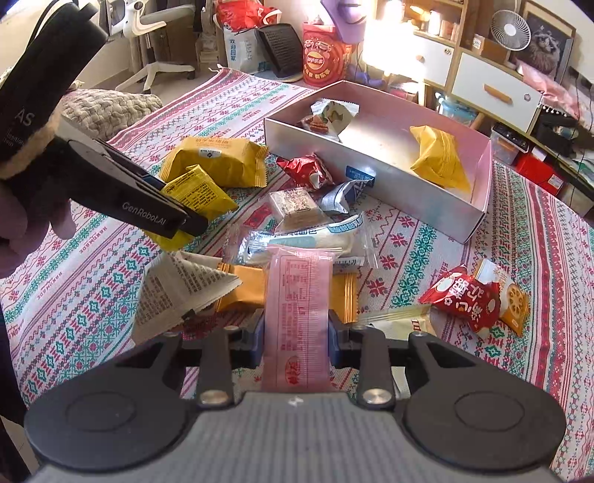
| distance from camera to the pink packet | 12.5 centimeters. |
